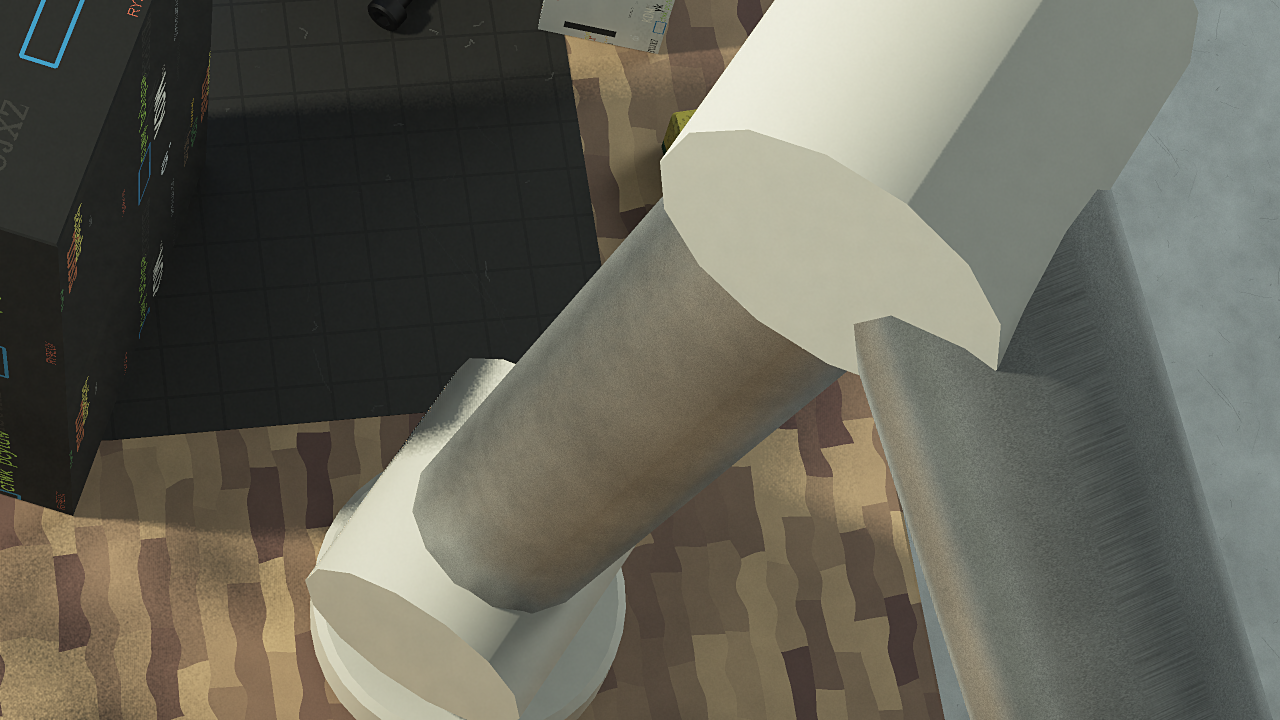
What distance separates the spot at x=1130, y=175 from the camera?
2.36 m.
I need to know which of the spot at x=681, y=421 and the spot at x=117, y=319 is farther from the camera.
The spot at x=117, y=319.
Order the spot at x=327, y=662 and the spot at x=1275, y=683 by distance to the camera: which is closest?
The spot at x=327, y=662.
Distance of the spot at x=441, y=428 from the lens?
1.33 m.
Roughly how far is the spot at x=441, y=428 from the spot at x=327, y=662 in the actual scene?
0.14 m.
